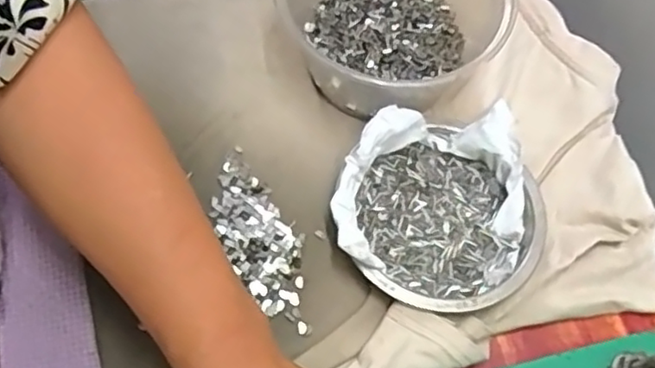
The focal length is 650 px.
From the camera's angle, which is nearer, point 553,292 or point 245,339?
point 245,339

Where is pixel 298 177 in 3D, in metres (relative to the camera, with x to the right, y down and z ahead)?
(-0.018, -0.004, 0.405)

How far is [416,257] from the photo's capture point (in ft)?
1.26

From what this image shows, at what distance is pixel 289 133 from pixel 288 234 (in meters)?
0.07

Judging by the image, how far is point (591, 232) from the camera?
1.307 ft

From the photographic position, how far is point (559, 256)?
15.19 inches

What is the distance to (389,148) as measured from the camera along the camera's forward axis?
39.3 centimetres

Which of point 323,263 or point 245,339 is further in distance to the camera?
point 323,263

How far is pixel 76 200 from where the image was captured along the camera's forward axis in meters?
0.28

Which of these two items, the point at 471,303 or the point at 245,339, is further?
the point at 471,303

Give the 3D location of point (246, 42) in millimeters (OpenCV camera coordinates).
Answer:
(-55, -97, 444)

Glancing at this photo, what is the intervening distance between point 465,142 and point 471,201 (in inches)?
1.47

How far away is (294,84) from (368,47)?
2.19 inches

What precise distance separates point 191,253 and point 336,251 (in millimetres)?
120

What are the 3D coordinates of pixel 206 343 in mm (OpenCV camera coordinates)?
(-50, 66, 269)

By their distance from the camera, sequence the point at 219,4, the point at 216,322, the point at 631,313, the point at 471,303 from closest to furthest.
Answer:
1. the point at 216,322
2. the point at 471,303
3. the point at 631,313
4. the point at 219,4

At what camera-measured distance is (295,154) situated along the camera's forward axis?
1.356ft

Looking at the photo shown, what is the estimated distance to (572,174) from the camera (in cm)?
42.2

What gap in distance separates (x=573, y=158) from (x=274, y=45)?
0.22m

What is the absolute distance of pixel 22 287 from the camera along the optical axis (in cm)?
37.0

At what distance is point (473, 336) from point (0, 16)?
10.92 inches

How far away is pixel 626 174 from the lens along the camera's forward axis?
0.41 m

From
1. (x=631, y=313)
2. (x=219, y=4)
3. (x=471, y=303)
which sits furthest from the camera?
(x=219, y=4)
